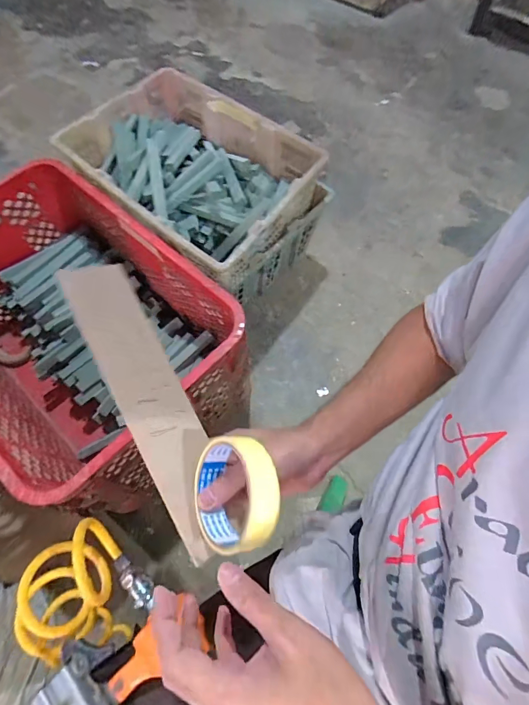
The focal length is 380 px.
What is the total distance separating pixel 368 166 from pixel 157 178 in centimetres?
77.0

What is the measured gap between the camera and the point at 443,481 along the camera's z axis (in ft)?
0.900

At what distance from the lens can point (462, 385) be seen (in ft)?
0.903

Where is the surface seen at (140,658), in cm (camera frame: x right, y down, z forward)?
(-10.7, 26.5, 33.0)

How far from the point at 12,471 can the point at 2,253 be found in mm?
562

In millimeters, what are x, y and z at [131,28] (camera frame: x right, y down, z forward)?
(-516, -1263, 1483)

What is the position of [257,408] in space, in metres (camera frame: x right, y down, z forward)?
(-0.016, 0.129, 0.871)

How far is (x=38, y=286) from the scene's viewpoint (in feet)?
2.790

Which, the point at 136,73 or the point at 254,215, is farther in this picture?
the point at 136,73

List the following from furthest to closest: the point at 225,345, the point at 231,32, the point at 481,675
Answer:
the point at 231,32 → the point at 225,345 → the point at 481,675

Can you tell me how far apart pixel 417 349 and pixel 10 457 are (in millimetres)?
574

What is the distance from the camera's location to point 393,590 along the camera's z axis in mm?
295

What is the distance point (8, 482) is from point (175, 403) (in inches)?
12.88

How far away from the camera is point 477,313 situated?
289 mm

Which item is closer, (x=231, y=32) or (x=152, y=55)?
(x=152, y=55)

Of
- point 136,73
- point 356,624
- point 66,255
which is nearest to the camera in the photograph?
point 356,624

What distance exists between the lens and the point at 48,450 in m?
0.712

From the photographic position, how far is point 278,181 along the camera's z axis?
89.9 cm

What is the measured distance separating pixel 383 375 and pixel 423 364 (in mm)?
44

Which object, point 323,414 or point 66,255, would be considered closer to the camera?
point 323,414

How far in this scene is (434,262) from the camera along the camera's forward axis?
105.1 centimetres

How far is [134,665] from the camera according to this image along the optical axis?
329 mm

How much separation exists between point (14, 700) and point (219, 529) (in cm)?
70.2
